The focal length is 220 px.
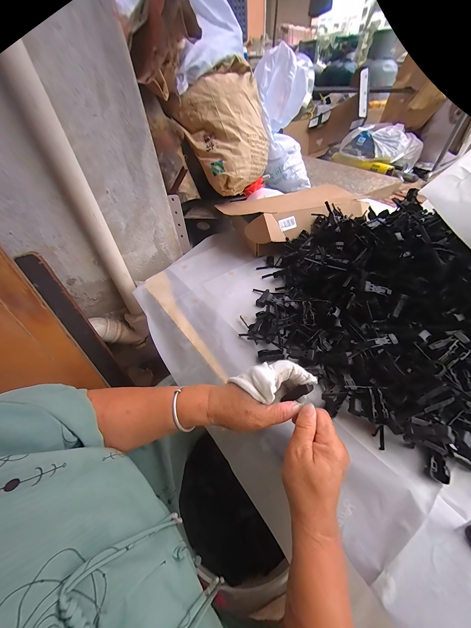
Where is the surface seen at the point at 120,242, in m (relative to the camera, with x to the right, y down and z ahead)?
(-0.318, -0.198, 0.622)

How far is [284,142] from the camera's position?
97.3 centimetres

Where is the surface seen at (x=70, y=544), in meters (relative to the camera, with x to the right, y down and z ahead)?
(-0.124, 0.173, 0.169)

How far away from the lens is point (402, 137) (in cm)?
124.5

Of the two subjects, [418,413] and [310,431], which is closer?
[310,431]

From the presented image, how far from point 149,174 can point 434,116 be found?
1706 mm

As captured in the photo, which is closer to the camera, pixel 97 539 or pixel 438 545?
pixel 97 539

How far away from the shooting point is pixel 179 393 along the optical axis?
0.986ft

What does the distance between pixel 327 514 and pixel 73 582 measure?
0.210m

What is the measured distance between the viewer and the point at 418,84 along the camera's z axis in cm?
116.4

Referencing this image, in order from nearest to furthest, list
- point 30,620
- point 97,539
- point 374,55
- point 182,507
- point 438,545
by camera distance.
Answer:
point 30,620
point 97,539
point 438,545
point 182,507
point 374,55

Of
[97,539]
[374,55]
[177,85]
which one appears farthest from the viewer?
[374,55]

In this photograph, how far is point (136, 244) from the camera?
0.656 meters

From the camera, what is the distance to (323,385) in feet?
1.224

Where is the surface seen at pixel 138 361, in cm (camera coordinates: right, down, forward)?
(-41.0, 20.3, 95.0)

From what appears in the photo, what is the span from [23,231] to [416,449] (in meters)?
0.834

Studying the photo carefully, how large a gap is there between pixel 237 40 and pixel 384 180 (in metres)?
0.934

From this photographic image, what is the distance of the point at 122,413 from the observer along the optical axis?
285 millimetres

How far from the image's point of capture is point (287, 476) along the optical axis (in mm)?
233

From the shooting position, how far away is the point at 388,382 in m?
0.331

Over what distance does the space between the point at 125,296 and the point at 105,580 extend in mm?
630

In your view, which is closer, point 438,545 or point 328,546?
point 328,546

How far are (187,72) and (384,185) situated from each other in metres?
1.024
